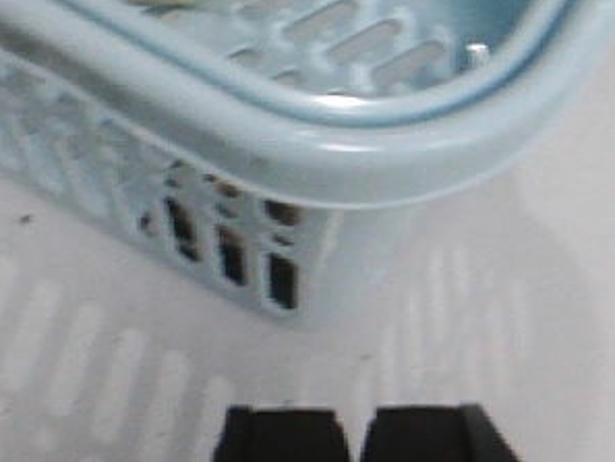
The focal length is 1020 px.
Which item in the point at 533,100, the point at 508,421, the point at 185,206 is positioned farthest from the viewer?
the point at 508,421

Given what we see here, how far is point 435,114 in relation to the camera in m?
0.209

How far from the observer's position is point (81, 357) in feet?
1.234

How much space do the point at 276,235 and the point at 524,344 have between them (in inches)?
5.26

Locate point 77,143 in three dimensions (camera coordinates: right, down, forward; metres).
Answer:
(-0.072, -0.027, 0.322)

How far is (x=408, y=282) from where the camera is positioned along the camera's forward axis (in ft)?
1.301

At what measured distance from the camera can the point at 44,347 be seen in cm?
37.7

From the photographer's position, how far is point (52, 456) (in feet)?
1.182

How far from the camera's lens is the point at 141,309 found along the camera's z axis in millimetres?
385

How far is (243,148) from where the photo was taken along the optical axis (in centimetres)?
20.8

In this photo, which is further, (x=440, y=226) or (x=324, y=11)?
(x=324, y=11)

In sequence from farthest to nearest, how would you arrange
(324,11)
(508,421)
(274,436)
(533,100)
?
(324,11), (508,421), (533,100), (274,436)

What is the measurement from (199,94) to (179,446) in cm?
18.8

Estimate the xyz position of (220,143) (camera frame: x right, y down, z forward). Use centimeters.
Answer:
(-1.8, -1.8, 21.2)

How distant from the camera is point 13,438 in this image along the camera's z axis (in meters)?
0.362

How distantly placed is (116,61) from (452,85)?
0.229 ft

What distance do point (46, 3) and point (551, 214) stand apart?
0.834 feet

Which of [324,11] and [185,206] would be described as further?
[324,11]

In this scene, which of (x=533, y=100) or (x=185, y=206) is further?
(x=185, y=206)

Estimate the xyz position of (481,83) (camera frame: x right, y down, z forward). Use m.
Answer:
(0.037, -0.031, 0.213)

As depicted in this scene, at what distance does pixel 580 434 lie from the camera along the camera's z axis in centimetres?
37.3

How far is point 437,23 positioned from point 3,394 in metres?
0.234

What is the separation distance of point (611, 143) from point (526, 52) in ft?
0.744
